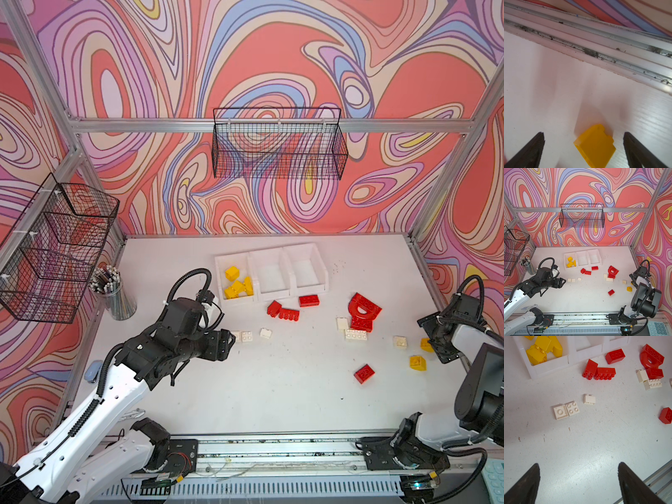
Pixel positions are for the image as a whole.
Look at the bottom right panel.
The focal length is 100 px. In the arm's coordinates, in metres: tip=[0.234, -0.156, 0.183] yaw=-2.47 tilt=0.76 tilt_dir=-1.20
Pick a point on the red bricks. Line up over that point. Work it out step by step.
Red bricks: at (598, 371)
Where the gripper would land: (557, 451)
Offset right in the picture ≈ 0.106 m
Offset up in the picture ≈ 0.214 m
Picture right, in the arm's axes = (cos(yaw), sin(yaw)) = (cos(-2.47), sin(-2.47)) = (-0.783, -0.622)
Picture up, in the arm's axes = (-sin(yaw), cos(yaw)) = (0.622, -0.783)
Move = offset right × picture right + offset up × picture up = 0.106 × (-0.783, -0.622) + 0.214 × (0.622, -0.783) = (0.050, -0.233) m
New position = tip + move = (0.234, -0.156) + (0.050, -0.233) = (0.284, -0.389) m
Length of the move = √(0.050² + (-0.233)²) = 0.238 m
Lined up to begin with (within 0.02 m)? 0.238 ≥ 0.02, so no
